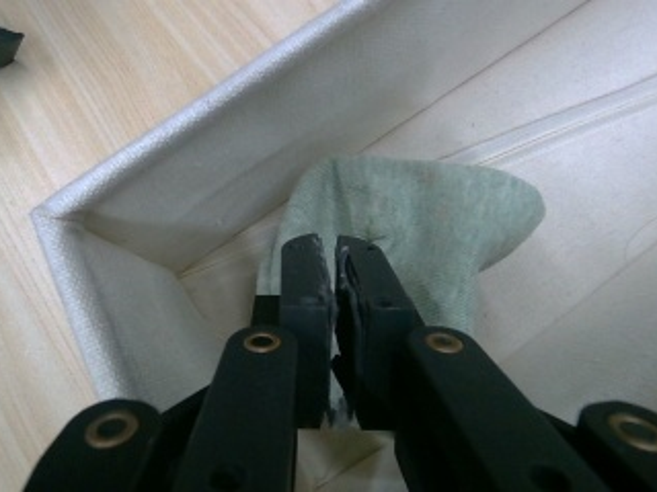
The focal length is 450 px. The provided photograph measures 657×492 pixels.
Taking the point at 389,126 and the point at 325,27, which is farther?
the point at 389,126

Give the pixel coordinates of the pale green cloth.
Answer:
(430, 218)

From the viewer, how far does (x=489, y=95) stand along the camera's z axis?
0.194 meters

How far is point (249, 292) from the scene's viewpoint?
0.564ft

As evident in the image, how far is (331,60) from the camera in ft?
0.343

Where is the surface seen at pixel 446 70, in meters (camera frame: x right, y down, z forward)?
(0.042, -0.064, 0.166)

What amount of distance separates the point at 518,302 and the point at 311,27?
0.136 m

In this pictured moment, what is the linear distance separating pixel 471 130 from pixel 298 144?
90 mm

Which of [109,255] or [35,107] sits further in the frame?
[35,107]

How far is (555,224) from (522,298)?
0.109 feet

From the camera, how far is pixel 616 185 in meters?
0.190

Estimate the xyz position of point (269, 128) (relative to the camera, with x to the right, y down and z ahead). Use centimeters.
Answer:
(-1.5, -3.0, 11.2)

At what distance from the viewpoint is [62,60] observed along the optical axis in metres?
0.198

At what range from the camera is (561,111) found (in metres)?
0.195

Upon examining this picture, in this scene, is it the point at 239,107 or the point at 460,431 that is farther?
the point at 239,107

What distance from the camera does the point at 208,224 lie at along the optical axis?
0.143 meters

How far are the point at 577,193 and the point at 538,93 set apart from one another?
0.045 metres

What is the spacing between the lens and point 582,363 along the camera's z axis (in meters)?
0.174
